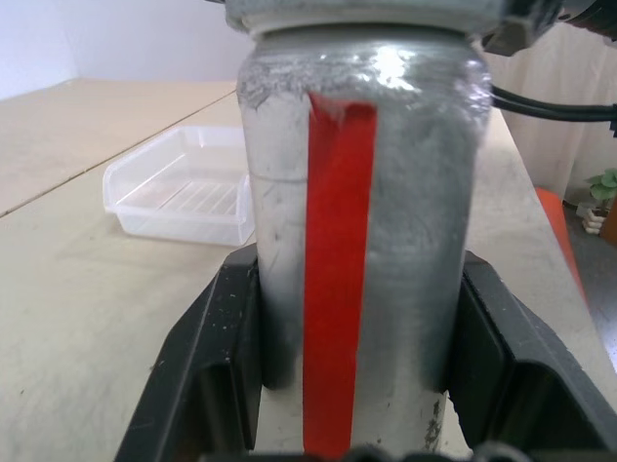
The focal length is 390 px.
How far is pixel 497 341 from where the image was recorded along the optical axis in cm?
6.1

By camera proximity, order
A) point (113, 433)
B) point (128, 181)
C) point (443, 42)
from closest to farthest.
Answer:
point (443, 42)
point (113, 433)
point (128, 181)

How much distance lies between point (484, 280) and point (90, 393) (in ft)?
0.508

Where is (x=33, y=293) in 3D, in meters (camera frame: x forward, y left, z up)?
(0.209, 0.151, -0.035)

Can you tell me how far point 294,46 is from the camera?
0.197 ft

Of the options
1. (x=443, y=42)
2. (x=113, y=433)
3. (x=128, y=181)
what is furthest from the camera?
(x=128, y=181)

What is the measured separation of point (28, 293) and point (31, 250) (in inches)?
2.01

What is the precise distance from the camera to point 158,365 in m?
0.061

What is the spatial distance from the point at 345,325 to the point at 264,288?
0.67 inches

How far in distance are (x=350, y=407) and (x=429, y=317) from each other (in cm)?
2.3

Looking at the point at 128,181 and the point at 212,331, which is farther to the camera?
the point at 128,181

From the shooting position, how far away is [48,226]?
0.273 metres

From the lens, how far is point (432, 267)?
64 mm

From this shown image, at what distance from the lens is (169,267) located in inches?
8.79

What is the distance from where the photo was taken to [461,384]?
71mm

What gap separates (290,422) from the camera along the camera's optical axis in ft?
0.258

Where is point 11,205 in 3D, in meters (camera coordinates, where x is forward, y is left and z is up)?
(0.306, 0.239, 0.021)

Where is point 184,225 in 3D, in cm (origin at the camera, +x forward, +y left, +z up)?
(24.1, 7.8, 0.3)

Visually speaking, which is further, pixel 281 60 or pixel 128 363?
pixel 128 363

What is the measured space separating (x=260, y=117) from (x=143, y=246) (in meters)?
0.207

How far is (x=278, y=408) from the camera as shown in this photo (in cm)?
7.9

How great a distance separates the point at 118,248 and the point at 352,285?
222 mm
